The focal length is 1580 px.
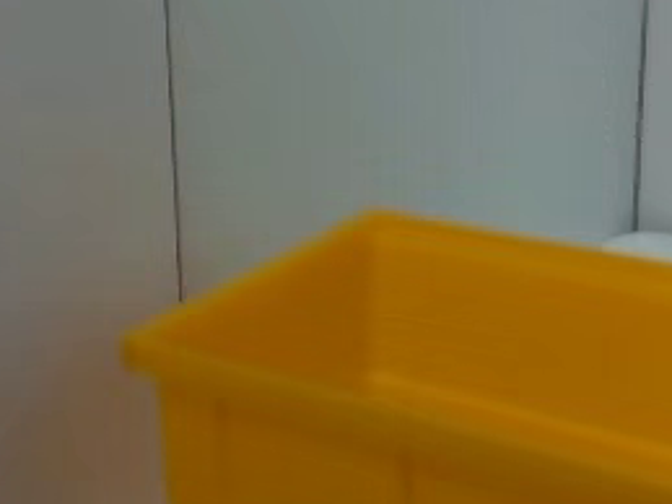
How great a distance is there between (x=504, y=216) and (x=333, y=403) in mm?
375

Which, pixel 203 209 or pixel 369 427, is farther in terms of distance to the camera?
pixel 203 209

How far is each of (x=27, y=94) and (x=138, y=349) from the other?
0.092 m

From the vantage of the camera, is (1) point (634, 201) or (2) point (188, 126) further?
(1) point (634, 201)

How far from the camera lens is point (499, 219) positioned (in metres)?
0.785

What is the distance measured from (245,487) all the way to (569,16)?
0.420 metres

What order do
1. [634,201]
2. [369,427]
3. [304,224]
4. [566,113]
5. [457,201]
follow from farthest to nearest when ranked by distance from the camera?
[634,201], [566,113], [457,201], [304,224], [369,427]

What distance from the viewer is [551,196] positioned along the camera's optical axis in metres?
0.829

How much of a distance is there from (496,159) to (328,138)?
0.151 meters

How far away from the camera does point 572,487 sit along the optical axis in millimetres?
396

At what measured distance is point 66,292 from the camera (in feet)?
1.718

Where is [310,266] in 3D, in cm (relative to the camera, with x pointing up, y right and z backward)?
(-0.5, -0.9, -53.5)

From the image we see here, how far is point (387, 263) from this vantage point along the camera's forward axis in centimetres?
56.3

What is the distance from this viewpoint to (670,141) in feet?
2.950

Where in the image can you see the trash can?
(577, 453)

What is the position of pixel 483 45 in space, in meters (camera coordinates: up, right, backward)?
(0.096, 0.068, -0.741)

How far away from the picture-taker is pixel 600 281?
523 mm

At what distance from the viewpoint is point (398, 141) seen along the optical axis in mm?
690
